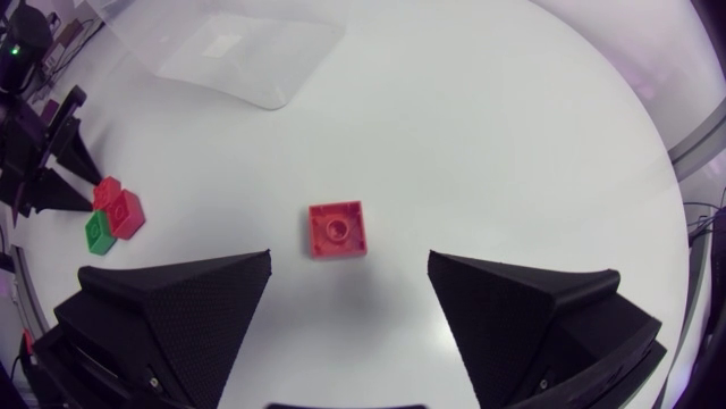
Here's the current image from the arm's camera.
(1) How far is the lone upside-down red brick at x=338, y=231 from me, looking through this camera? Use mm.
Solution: The camera is 155 mm from the lone upside-down red brick at x=338, y=231.
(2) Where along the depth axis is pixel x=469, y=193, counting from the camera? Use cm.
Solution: Around 17.8 cm.
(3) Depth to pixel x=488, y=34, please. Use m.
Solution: Its depth is about 0.251 m.
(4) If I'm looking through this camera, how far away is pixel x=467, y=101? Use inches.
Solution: It's about 8.2 in away.
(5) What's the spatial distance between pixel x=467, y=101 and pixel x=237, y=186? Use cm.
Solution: The distance is about 20.9 cm.
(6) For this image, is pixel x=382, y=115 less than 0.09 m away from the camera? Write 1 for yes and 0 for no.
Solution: 0
